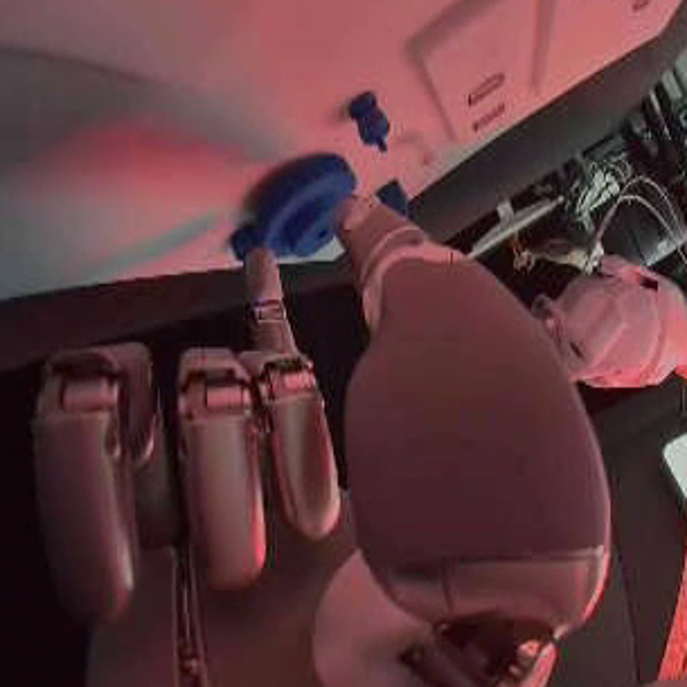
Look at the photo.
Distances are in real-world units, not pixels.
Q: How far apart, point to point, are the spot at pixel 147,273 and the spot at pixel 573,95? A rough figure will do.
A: Going straight from the spot at pixel 147,273 to the spot at pixel 573,95 covers 358 mm.
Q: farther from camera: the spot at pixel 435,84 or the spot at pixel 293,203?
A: Of the pair the spot at pixel 435,84 and the spot at pixel 293,203, the one farther out is the spot at pixel 293,203.
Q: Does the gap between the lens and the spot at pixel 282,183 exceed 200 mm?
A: no
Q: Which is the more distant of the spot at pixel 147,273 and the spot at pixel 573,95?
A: Of the spot at pixel 147,273 and the spot at pixel 573,95, the one sitting further away is the spot at pixel 573,95.
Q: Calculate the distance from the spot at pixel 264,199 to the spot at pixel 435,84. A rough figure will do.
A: The distance from the spot at pixel 264,199 to the spot at pixel 435,84 is 96 mm.
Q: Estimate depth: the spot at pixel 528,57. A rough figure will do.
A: The distance from the camera to the spot at pixel 528,57 is 118 mm.
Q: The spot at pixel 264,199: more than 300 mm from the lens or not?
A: no
